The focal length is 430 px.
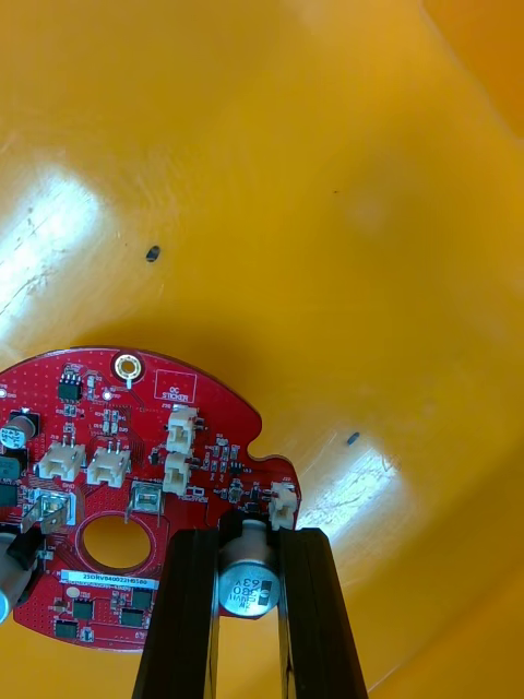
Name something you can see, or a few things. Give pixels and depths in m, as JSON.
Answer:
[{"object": "small silver cylinder", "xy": [248, 583], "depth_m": 0.095}]

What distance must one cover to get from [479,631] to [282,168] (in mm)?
178

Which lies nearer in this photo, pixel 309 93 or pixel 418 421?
pixel 309 93

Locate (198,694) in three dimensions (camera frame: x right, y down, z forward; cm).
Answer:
(-0.8, 5.2, 6.3)

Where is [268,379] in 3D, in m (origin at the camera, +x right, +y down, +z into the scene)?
(0.005, 0.013, 0.133)

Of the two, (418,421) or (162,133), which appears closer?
(162,133)

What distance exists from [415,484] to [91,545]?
0.10 meters

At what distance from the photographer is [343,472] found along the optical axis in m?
0.14

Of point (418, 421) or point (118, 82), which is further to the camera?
point (418, 421)

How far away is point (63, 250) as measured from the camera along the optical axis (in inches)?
4.65

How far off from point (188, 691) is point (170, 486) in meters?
0.05

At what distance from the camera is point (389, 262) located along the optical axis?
0.13 metres

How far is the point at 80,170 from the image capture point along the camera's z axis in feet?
0.37

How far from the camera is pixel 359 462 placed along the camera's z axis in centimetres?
14.3

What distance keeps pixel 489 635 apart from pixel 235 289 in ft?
0.52

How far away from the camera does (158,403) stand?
0.11 metres

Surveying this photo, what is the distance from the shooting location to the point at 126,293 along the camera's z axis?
0.402 feet

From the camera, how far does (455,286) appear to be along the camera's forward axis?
13.2 centimetres
